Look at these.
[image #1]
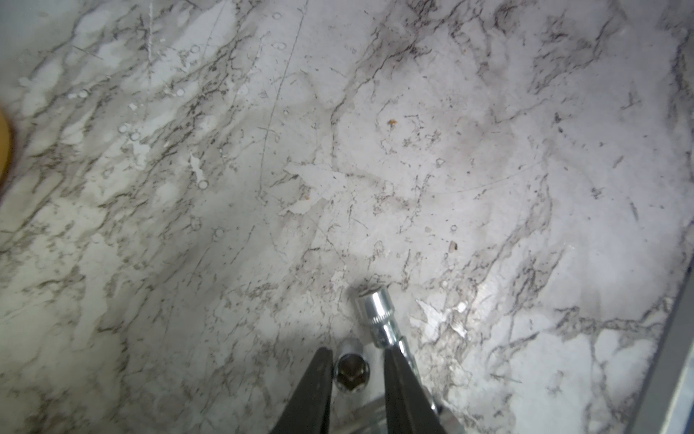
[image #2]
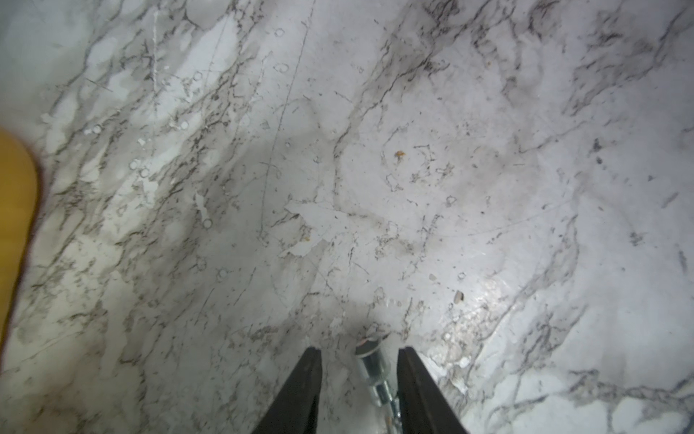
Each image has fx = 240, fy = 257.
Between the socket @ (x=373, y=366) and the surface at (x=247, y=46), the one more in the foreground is the socket @ (x=373, y=366).
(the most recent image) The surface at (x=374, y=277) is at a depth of 5 inches.
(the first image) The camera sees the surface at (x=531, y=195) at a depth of 5 inches.
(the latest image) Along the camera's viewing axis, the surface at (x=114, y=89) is 5 inches out.
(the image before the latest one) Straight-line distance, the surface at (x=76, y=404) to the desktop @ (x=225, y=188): 4 inches.
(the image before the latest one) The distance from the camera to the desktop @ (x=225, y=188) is 5 inches.
